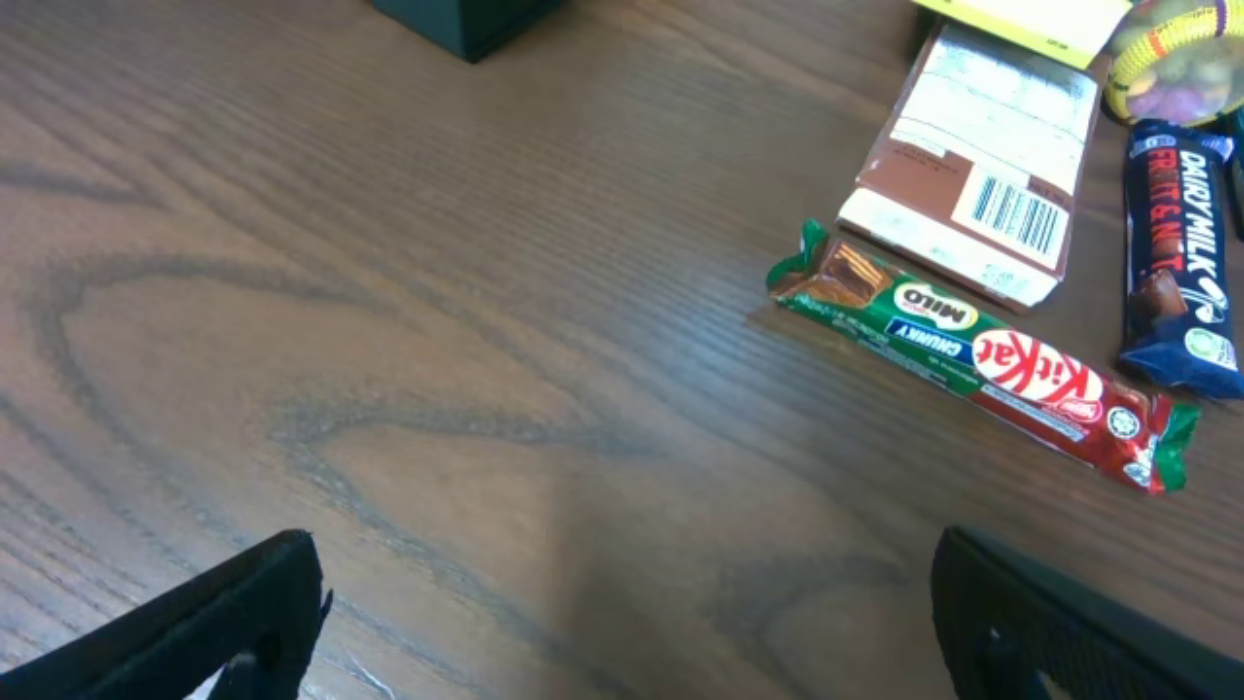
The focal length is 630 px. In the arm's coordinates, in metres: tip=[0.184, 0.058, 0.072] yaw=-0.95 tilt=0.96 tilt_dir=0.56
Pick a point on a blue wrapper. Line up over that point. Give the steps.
Blue wrapper: at (1180, 349)
Spot straight below the gripper: (586, 638)
Gap right in the image ≈ 0.194 m
Gap up in the image ≈ 0.089 m
Image right, in the arm's axes = (cos(yaw), sin(yaw)) = (cos(-0.95), sin(-0.95)) = (0.582, -0.813)
Image up, in the arm's axes = (-sin(yaw), cos(yaw)) = (0.813, 0.582)
Move = gap right × image right + gap up × image up = 0.194 × (0.582, -0.813) + 0.089 × (0.813, 0.582) = (0.185, -0.106) m
New position = tip + move = (0.184, 0.058) + (0.185, -0.106) = (0.369, -0.048) m
Distance to move = √(0.185² + (-0.106)²) = 0.213 m
Lined up already (within 0.02 m)? 0.213 ≥ 0.02, so no
